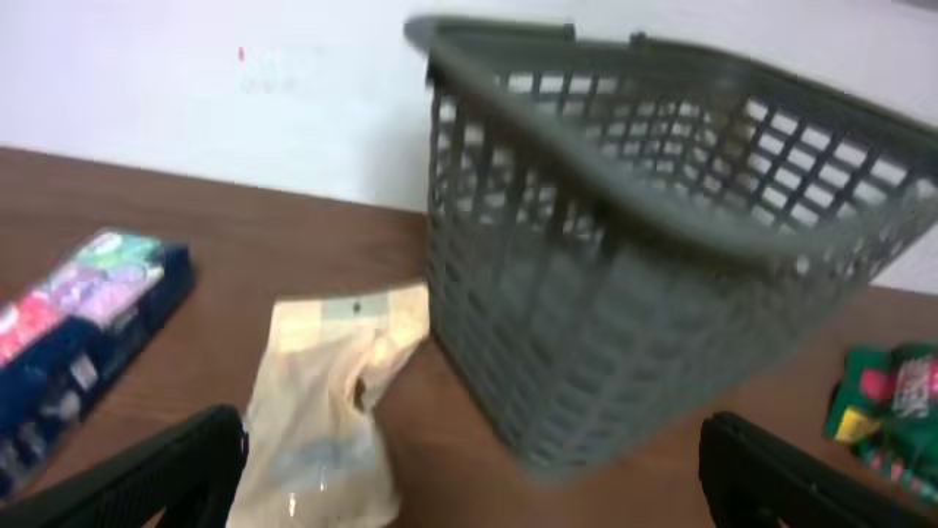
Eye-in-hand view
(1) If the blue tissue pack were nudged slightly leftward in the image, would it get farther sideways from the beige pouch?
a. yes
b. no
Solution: a.
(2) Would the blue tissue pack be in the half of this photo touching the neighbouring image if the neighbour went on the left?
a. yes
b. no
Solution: a.
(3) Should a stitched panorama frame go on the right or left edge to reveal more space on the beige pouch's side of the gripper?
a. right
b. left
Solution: b.
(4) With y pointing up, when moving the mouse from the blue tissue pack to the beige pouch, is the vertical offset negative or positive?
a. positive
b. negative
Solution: b.
